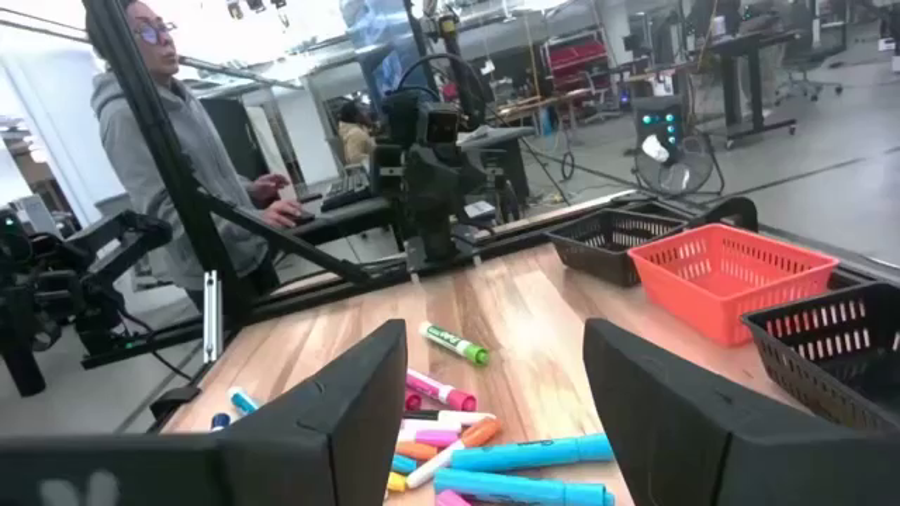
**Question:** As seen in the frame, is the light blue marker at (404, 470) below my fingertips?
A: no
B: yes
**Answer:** B

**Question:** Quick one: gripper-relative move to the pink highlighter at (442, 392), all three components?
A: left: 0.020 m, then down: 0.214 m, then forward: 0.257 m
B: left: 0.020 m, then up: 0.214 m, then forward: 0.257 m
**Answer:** A

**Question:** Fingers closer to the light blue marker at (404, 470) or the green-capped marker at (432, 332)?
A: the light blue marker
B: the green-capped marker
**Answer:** A

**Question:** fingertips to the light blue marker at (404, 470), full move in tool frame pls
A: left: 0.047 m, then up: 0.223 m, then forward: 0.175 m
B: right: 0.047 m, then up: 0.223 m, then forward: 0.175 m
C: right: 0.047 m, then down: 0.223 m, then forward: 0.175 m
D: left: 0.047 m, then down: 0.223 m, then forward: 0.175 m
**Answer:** D

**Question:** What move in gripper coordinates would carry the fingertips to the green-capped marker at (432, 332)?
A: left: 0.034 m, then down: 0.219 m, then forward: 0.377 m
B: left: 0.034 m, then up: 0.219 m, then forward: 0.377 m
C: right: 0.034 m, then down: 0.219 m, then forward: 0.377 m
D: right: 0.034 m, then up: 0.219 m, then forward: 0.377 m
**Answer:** A

